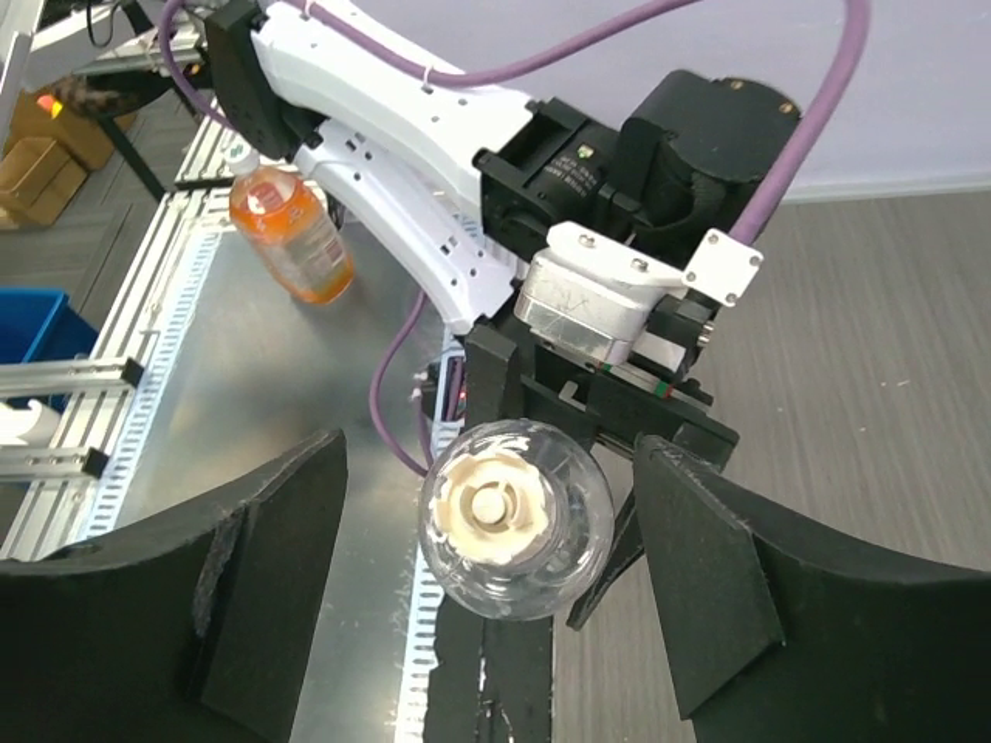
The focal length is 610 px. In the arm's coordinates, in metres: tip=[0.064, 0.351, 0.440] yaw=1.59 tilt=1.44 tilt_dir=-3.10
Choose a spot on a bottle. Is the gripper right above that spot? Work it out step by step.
Bottle: pixel (514, 499)
Spot straight below the gripper: (564, 663)
Offset right in the image ~ 0.005 m (measured parallel to the ground, though from here the point appears left of the landing spot)
Offset up in the image ~ -0.006 m (measured parallel to the ground, though from here the point appears above the landing spot)
Image right, in the arm's axes = (cos(yaw), sin(yaw)) = (cos(1.59), sin(1.59)) = (-0.019, 1.000)
Image up, in the arm's axes = (-sin(yaw), cos(yaw)) = (-1.000, -0.019)
Move = offset right * image right + offset up * image up = 0.005 * (-0.019, 1.000) + (-0.006) * (-1.000, -0.019) = (0.006, 0.005) m
New position = tip + move = (0.064, 0.351) + (0.006, 0.005) = (0.070, 0.356) m
Distance to move = sqrt(0.006**2 + 0.005**2) = 0.008 m
Lined up (within 0.02 m)? 0.008 < 0.02, so yes
